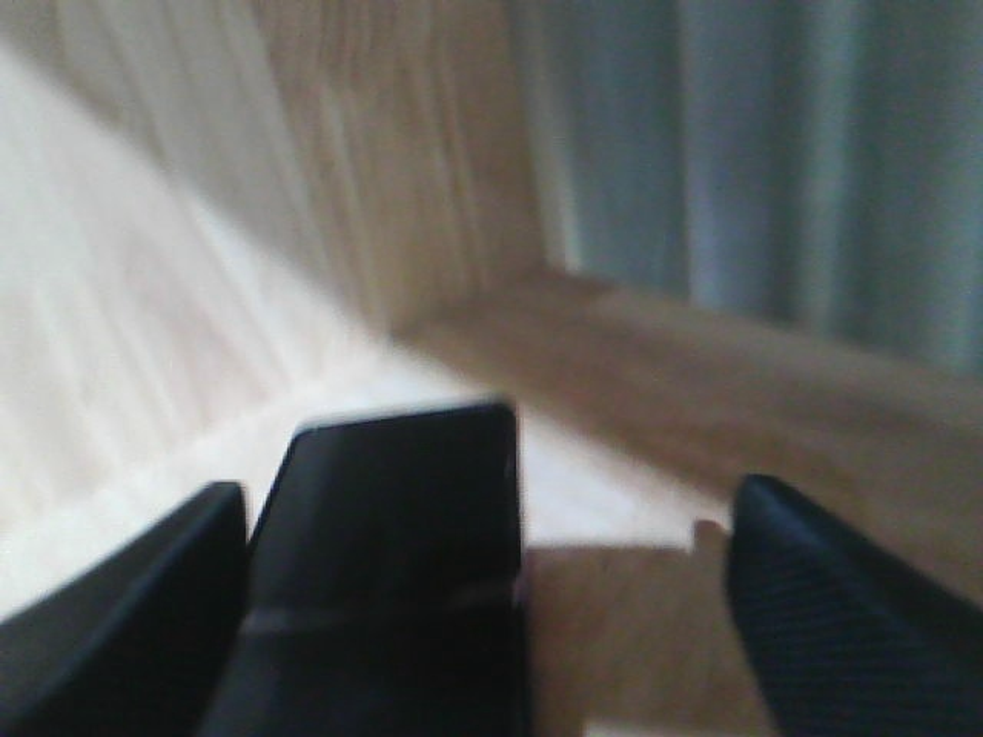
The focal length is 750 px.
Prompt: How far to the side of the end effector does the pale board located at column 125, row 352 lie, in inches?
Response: left: 4 in

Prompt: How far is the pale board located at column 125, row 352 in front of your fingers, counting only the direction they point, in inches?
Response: approx. 5 in

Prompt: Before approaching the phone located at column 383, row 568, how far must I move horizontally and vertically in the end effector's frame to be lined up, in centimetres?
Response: left: 3 cm; down: 5 cm

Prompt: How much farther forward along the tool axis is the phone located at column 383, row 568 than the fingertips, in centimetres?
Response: approx. 6 cm

